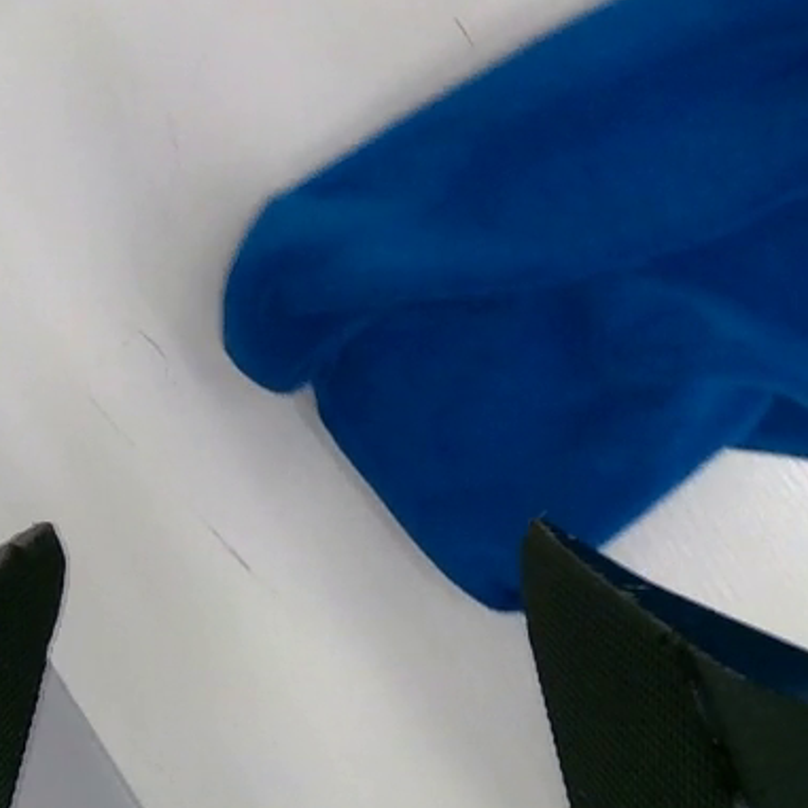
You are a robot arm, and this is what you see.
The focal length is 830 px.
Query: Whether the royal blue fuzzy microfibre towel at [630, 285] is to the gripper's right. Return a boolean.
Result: true
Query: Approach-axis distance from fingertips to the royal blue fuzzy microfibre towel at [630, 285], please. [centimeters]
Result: 12.2 centimeters
